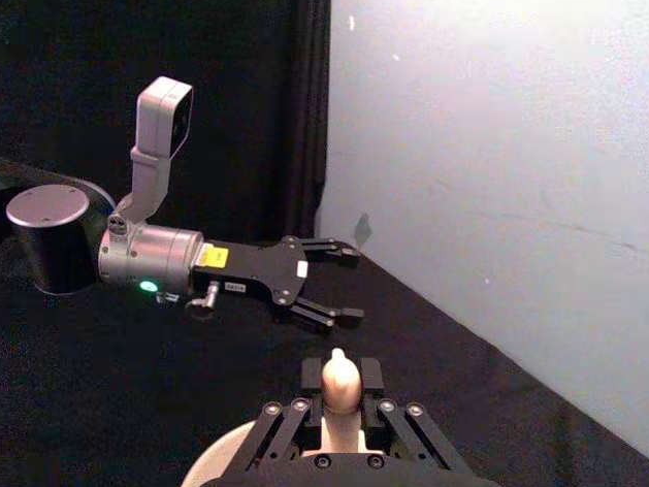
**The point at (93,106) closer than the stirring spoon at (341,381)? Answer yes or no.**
no

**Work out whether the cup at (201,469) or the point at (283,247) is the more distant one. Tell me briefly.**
It would be the point at (283,247).

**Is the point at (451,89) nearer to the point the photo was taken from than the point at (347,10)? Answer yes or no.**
yes

